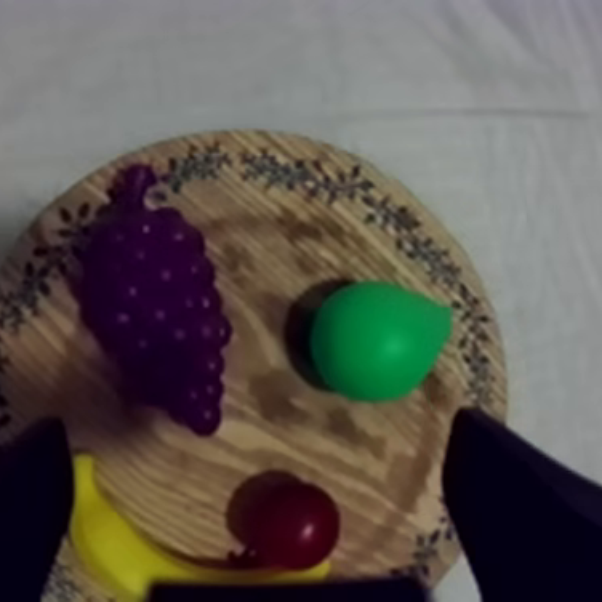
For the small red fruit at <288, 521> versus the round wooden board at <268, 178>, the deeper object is the round wooden board.
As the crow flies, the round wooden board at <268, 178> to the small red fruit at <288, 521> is 19.0 centimetres.
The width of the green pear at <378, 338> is 7.0 centimetres.
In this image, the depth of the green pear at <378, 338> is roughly 30.9 centimetres.
